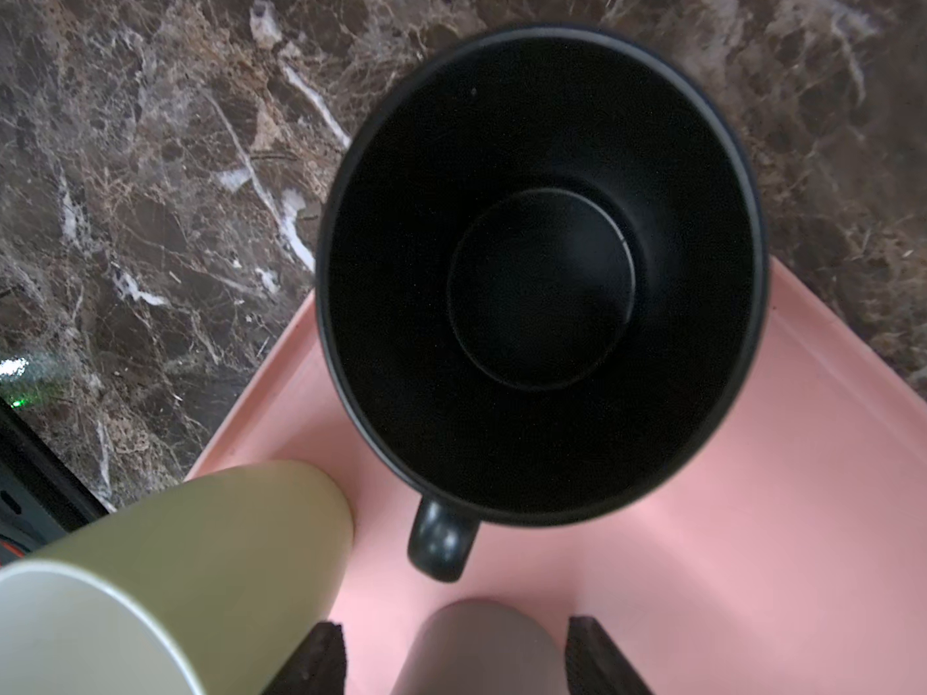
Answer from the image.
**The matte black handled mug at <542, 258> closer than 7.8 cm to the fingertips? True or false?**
False

